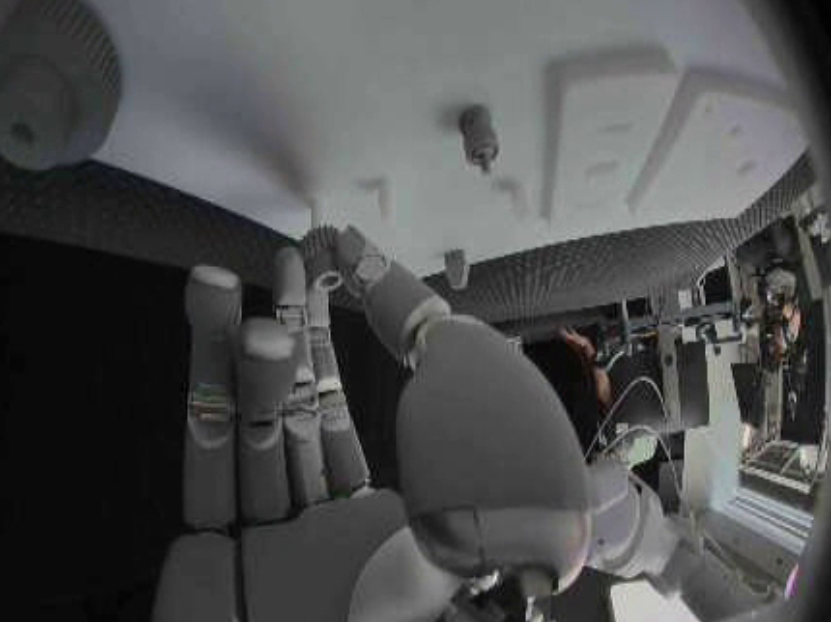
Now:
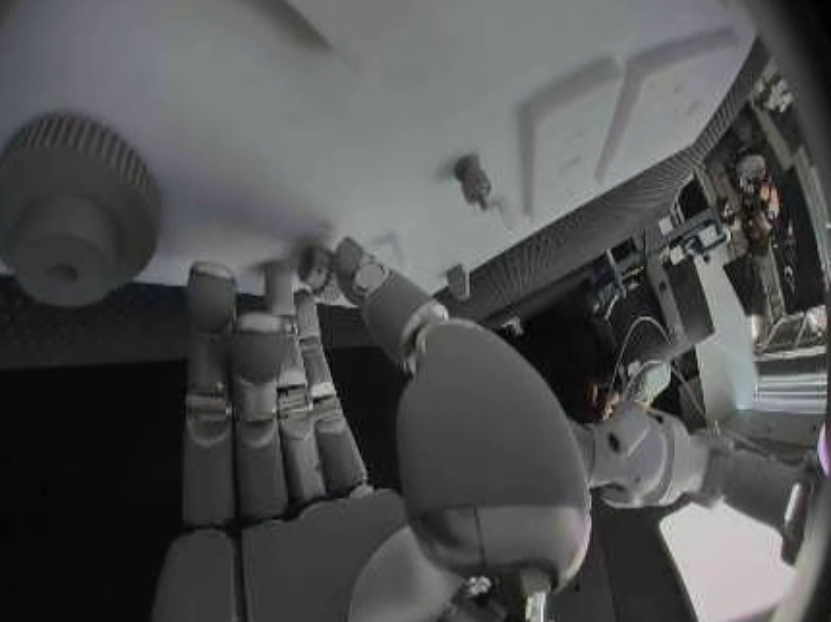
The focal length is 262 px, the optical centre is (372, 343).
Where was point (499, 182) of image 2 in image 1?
[512, 156]
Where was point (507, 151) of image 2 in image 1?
[527, 121]
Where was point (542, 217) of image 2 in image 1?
[559, 226]
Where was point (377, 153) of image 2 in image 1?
[362, 67]
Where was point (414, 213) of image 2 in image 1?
[408, 162]
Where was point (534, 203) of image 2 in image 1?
[553, 204]
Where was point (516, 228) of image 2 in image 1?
[529, 230]
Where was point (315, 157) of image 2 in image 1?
[287, 55]
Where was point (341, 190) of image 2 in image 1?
[318, 104]
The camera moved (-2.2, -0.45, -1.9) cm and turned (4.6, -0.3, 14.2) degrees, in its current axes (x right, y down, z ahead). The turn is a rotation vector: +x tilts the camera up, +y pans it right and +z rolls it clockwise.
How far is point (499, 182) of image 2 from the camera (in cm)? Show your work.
In image 1: (512, 156)
Lens distortion: too large to triangulate
Depth: about 13.2 cm
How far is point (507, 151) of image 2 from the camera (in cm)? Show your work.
In image 1: (527, 121)
Lens distortion: too large to triangulate
Depth: about 10.9 cm
